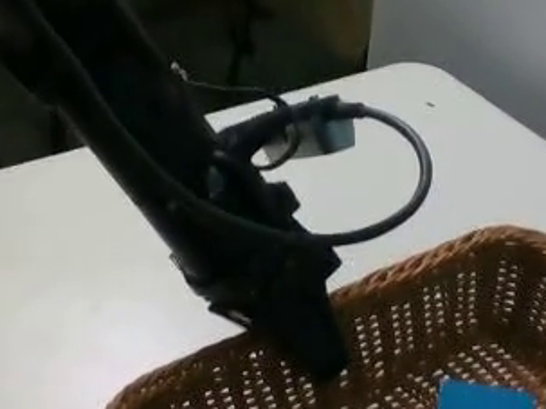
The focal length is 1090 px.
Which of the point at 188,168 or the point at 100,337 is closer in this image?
the point at 188,168

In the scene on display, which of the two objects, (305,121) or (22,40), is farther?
(305,121)

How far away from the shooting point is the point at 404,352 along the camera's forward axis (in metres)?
0.698

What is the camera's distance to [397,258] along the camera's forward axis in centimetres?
84.9

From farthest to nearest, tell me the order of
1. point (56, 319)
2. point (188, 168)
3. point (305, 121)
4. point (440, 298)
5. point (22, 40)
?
point (56, 319)
point (440, 298)
point (305, 121)
point (188, 168)
point (22, 40)

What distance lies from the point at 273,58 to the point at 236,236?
6.419ft

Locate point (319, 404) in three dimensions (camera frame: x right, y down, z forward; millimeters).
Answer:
(29, 124, 673)

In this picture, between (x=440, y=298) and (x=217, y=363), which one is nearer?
(x=217, y=363)

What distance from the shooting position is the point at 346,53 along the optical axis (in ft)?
6.514

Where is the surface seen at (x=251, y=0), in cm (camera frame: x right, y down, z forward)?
(-4.1, -38.6, 211.5)

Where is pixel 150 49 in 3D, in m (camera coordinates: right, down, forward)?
(-0.057, -0.073, 0.522)

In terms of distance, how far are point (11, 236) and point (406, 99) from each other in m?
0.408

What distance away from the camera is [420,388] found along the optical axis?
27.97 inches

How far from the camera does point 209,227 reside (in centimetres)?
54.1

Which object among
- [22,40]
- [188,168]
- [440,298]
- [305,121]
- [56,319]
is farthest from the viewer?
[56,319]

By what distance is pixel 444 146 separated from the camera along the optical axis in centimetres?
98.9

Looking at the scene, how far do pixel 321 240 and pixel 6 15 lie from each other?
0.179 meters

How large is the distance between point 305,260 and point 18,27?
0.179 meters

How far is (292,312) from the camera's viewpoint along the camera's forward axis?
57.2 cm

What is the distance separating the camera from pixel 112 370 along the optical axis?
2.394ft

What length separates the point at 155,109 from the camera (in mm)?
524

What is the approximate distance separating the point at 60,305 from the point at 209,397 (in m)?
0.200

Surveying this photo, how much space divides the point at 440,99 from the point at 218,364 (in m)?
0.515
